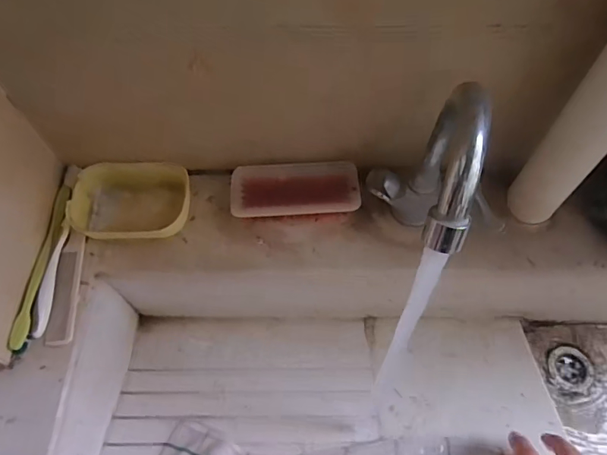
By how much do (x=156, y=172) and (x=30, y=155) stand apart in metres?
0.117

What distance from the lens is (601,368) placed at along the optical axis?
2.018 feet

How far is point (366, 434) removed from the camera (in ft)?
1.629

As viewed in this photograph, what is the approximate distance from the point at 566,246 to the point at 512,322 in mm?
176

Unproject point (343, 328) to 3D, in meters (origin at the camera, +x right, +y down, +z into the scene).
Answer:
(0.051, 0.129, 0.587)

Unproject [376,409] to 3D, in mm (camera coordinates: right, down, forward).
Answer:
(82, 205, 519)

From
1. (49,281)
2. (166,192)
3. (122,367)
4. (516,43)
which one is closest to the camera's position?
(516,43)

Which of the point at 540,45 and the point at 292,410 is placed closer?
the point at 540,45

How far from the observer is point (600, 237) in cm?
46.5

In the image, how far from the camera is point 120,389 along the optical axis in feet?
1.771

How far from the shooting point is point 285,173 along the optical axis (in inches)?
19.15

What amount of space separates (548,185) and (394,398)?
0.931 feet

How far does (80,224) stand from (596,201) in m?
0.521

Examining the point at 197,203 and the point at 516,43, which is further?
the point at 197,203

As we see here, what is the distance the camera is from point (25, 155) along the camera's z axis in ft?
1.407

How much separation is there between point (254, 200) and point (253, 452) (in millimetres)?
265

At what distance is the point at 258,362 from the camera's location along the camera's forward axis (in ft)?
1.873

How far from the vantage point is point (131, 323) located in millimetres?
578

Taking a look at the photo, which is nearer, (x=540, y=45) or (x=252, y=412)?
(x=540, y=45)

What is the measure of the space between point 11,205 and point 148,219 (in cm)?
12.1

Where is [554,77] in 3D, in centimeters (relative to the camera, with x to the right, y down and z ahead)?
(21.1, -12.6, 38.7)

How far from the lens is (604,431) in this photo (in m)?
0.584

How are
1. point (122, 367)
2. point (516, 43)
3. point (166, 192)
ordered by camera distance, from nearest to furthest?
point (516, 43) < point (166, 192) < point (122, 367)
